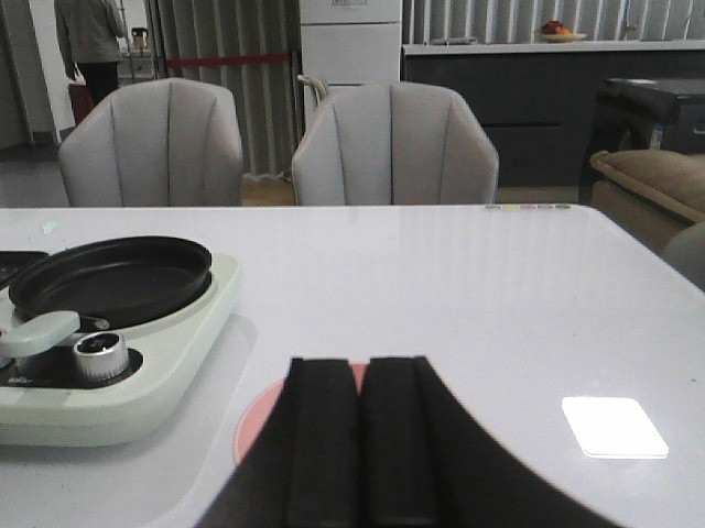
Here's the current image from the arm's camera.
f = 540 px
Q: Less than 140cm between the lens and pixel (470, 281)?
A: yes
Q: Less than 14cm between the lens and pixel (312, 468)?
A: yes
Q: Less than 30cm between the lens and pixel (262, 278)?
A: no
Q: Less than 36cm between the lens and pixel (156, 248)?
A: no
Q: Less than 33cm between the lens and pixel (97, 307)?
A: no
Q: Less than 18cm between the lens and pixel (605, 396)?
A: no
